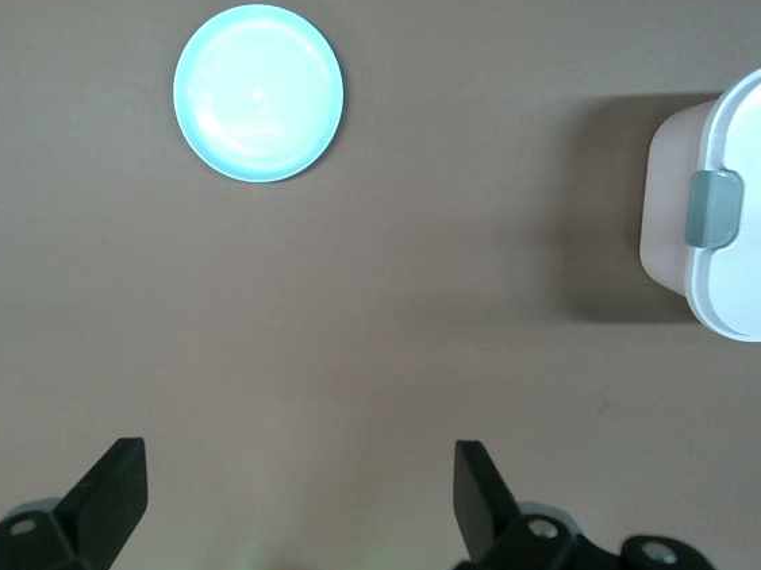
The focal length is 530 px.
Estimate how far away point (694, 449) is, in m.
0.65
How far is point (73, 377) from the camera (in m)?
0.66
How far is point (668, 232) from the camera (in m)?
0.52
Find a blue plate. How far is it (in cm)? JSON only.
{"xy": [257, 87], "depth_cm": 57.7}
